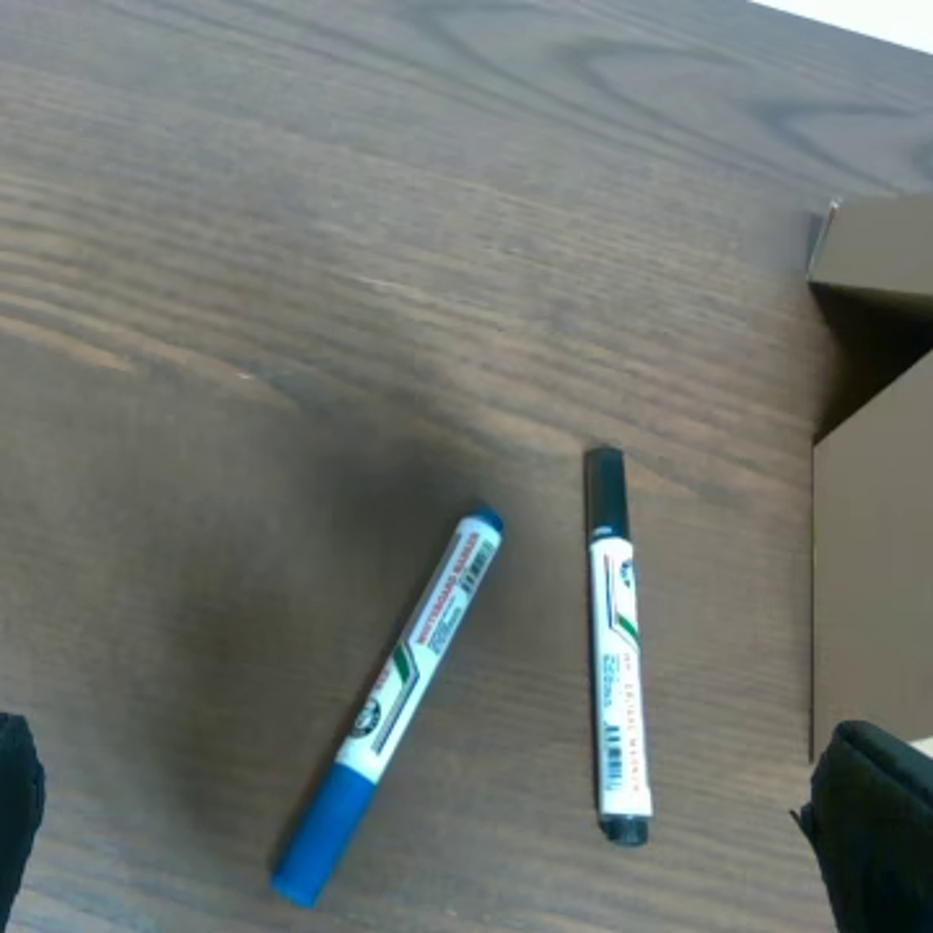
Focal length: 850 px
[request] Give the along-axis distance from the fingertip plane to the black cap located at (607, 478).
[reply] approximately 21.4 centimeters
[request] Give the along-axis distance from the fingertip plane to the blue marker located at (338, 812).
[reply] approximately 10.7 centimeters
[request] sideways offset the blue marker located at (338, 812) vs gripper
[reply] left by 2.4 centimeters
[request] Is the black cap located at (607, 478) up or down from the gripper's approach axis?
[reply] down
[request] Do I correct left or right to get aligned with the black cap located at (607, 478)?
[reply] right
